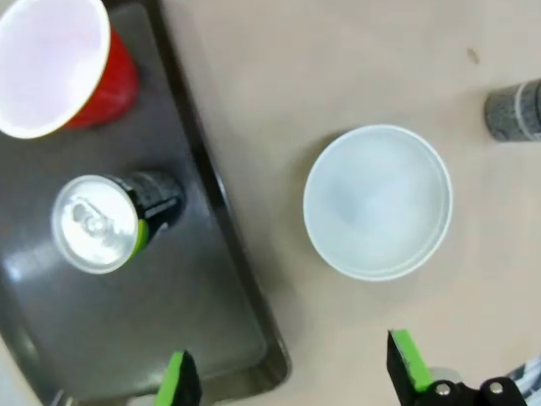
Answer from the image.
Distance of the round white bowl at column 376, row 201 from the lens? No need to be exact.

30 centimeters

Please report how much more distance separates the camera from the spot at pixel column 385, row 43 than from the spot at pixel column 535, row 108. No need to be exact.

7 centimeters

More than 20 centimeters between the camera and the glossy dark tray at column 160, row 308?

yes

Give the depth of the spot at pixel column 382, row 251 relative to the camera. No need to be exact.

30 centimeters

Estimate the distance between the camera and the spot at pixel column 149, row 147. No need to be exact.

27 centimeters

